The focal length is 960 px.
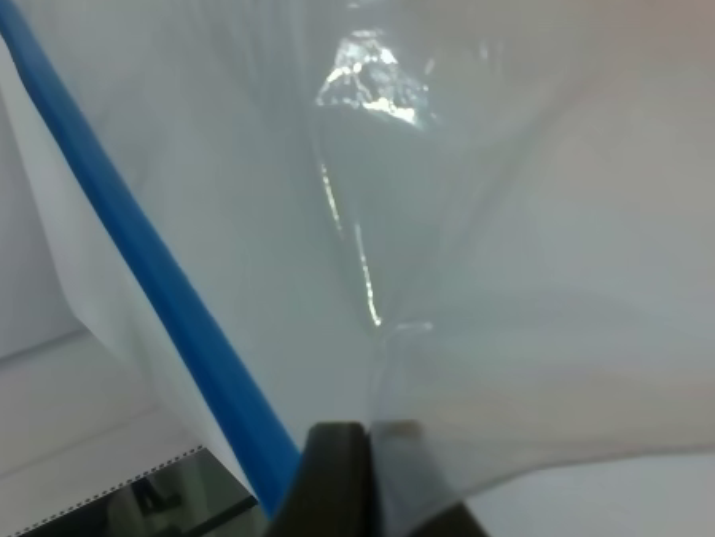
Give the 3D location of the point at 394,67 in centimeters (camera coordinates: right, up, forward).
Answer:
(1.0, 5.6, 26.5)

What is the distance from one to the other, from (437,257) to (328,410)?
0.11 meters

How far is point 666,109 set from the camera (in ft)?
0.61

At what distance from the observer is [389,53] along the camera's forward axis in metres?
0.27

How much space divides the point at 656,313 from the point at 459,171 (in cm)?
6.7

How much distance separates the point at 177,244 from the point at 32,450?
2.718 feet

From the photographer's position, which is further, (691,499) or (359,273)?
(359,273)

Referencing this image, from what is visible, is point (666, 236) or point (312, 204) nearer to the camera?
point (666, 236)

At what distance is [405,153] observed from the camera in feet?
0.89

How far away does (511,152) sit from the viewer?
23.1 cm

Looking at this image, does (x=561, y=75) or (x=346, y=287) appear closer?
(x=561, y=75)

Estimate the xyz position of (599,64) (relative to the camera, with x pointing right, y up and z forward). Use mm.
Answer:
(49, 42, 197)

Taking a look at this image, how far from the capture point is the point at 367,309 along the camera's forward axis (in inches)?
12.37

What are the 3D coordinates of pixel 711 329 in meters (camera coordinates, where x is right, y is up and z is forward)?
(0.071, -0.012, 0.198)

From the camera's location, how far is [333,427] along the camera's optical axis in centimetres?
11.4

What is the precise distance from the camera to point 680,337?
0.678ft

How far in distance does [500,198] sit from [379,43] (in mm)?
60

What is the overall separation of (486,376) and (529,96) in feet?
0.28

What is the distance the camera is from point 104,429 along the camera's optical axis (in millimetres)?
1206

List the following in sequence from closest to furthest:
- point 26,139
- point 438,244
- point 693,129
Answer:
1. point 693,129
2. point 438,244
3. point 26,139

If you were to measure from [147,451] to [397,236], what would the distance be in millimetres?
1053

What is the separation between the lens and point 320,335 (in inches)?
13.81

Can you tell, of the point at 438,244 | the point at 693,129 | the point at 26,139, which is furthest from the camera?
the point at 26,139
